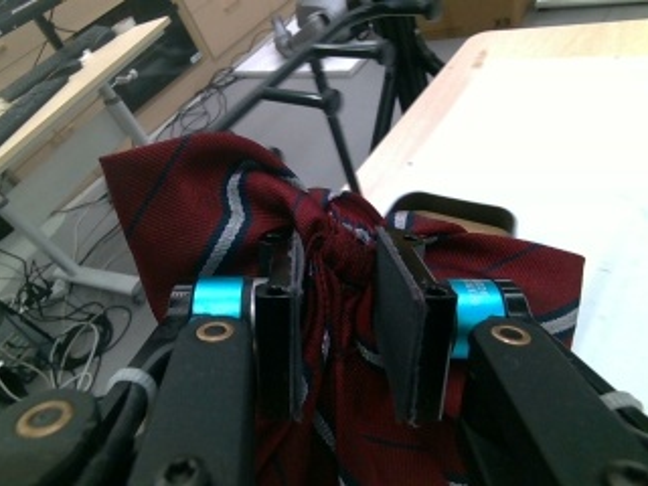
which is nearer, the surface at (393,333) or the surface at (130,391)
Return JSON. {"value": "surface at (130,391)"}
i need the depth for the surface at (414,112)
Use inches. Return JSON. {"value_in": 21.9}
Which is farther away in this picture, the surface at (177,63) or the surface at (211,241)? Return JSON. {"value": "surface at (177,63)"}
In this picture, how far from the camera is the surface at (531,150) (inches)? Return JSON. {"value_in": 16.1}
